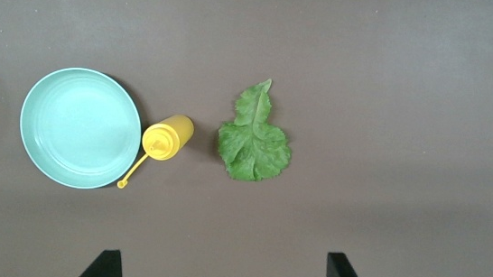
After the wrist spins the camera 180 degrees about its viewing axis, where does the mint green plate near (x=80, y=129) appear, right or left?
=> Right
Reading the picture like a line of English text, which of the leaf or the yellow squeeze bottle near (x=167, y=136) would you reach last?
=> The leaf
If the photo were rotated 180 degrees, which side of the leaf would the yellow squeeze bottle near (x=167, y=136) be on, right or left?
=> Right
